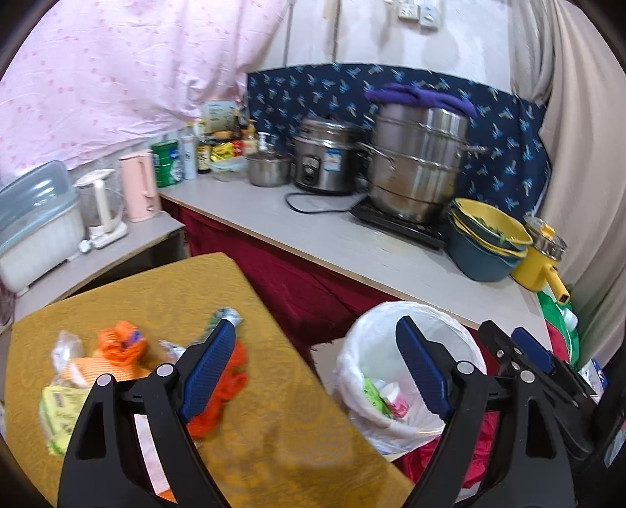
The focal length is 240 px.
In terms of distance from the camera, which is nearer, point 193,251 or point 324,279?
point 324,279

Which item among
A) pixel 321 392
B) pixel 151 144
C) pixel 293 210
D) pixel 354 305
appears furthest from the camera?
pixel 151 144

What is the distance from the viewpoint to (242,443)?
0.215 m

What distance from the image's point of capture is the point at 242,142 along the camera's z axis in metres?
1.026

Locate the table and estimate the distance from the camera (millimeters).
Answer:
(274, 422), 247 millimeters

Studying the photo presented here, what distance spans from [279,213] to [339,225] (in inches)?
6.86

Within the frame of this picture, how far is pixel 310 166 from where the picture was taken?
2.516ft

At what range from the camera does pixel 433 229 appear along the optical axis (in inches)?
23.23

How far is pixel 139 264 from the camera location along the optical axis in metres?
0.621

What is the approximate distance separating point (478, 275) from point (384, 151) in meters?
0.382

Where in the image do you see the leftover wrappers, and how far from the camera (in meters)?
(121, 344), 0.270 meters

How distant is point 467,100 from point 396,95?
1.432 ft

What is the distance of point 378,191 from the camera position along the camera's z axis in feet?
2.034

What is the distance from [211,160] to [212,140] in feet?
0.324

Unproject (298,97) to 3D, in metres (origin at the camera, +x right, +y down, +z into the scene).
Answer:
(-0.073, -0.722, 0.944)

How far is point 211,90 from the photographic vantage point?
90.2 cm

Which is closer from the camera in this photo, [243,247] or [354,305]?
[354,305]

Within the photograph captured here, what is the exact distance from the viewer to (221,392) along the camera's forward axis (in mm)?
249

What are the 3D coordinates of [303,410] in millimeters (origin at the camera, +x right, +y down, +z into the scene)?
(-14, 205, 265)
